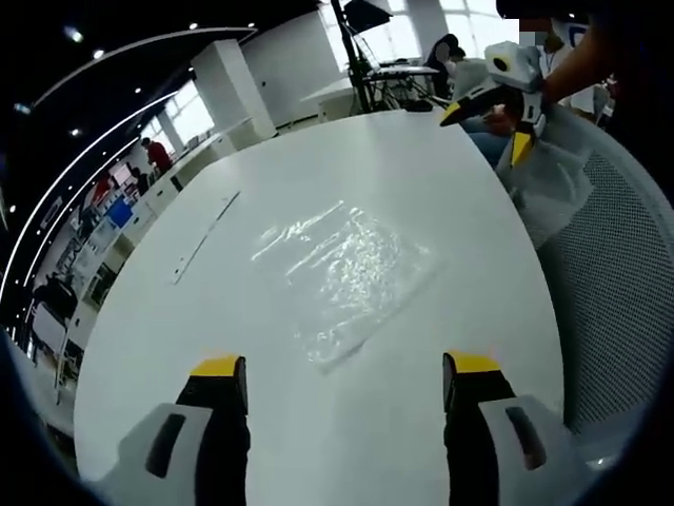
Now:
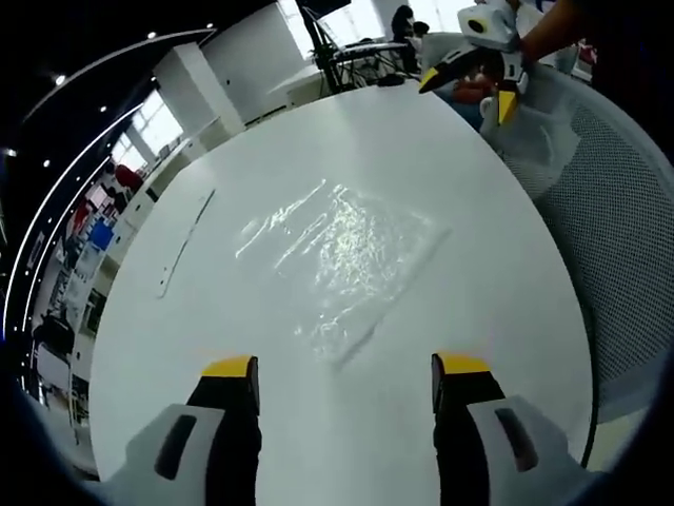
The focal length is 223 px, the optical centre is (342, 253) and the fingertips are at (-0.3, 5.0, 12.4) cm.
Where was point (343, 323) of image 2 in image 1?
[338, 334]
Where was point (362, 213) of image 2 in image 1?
[372, 237]
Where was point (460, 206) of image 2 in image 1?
[462, 241]
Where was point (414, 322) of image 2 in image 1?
[400, 341]
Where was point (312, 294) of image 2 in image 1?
[315, 305]
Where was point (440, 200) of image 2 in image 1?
[444, 234]
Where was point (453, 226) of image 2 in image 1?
[451, 259]
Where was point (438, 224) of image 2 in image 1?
[438, 255]
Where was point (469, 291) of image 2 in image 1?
[454, 321]
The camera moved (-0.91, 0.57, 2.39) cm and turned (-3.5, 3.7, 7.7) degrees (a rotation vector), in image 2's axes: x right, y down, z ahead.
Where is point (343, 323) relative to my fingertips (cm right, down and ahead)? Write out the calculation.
Match in image 1: (338, 334)
Lens distortion: small
Corrected for the turn = (338, 334) rotated by (3.5, -3.7, -7.7) degrees = (334, 320)
Shift in x = 334 − 343 = -9 px, too small to triangulate
Estimated depth ≈ 19.0 cm
Right of the camera ≈ 0.1 cm
Down from the camera ≈ 6.2 cm
From the fingertips = (right, down, depth) − fingertips = (0.1, 6.2, 19.0) − (-0.3, 5.0, 12.4) = (0.4, 1.2, 6.6) cm
Would closing now pinch that exact spot? no
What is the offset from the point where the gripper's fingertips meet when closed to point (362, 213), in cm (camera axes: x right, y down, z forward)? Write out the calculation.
Match in image 1: (372, 237)
Lens distortion: small
Corrected for the turn = (372, 237) rotated by (3.5, -3.7, -7.7) degrees = (354, 220)
Shift in x = 354 − 362 = -8 px, too small to triangulate
Estimated depth ≈ 26.0 cm
Right of the camera = (x − centre x) × depth / focal length = (362 − 342) × 26.0 / 223 = 2.3 cm
Down from the camera = (y − centre y) × depth / focal length = (213 − 253) × 26.0 / 223 = -4.7 cm
From the fingertips = (right, down, depth) − fingertips = (2.3, -4.7, 26.0) − (-0.3, 5.0, 12.4) = (2.6, -9.7, 13.6) cm
Would closing now pinch that exact spot? no
